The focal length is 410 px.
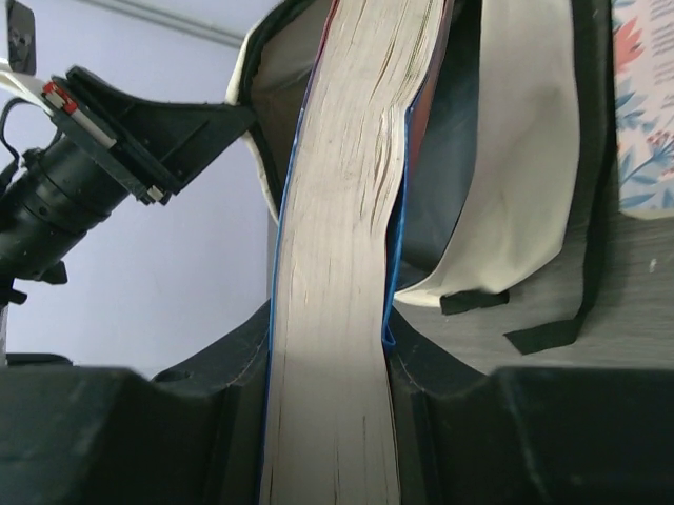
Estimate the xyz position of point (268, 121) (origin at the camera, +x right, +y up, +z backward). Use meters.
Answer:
(-0.056, 0.104, -0.327)

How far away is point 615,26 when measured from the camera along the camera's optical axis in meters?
0.266

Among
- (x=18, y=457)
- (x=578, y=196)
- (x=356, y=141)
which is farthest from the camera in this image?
(x=578, y=196)

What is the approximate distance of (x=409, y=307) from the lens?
47.4cm

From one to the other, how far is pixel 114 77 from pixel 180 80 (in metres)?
0.134

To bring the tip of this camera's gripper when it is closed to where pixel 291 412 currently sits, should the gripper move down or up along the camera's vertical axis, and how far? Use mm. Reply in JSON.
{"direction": "down", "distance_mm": 19}

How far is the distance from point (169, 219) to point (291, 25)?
0.697 meters

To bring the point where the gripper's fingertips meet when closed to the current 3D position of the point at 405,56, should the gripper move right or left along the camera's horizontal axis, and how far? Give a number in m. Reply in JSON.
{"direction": "right", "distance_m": 0.023}

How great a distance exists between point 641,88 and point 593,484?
0.979 feet

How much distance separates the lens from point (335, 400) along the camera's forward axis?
94mm

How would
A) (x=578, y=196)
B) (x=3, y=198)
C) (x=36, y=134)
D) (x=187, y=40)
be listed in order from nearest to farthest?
(x=3, y=198), (x=578, y=196), (x=36, y=134), (x=187, y=40)

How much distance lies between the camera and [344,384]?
0.095 metres

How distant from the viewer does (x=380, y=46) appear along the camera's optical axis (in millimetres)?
122

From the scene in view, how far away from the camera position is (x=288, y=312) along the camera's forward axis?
0.100m

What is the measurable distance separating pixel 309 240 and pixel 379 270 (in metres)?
0.019

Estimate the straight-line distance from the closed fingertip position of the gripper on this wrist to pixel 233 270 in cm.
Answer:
81.7

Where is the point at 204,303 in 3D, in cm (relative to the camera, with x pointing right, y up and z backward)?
(-29.2, -11.2, -89.7)

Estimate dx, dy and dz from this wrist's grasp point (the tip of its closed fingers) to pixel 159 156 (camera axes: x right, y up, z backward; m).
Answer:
(-0.125, 0.086, -0.142)

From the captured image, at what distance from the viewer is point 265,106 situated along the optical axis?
1.056 feet

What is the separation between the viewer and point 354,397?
94mm

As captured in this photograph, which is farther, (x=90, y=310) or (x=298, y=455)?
(x=90, y=310)

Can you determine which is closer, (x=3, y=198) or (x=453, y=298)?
(x=3, y=198)

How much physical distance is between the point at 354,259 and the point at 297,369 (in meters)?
0.030

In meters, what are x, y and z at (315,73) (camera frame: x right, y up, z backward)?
(-0.007, 0.052, -0.120)

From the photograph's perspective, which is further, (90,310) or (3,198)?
(90,310)

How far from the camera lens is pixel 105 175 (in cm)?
27.5

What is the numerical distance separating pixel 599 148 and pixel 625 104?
1.62 inches
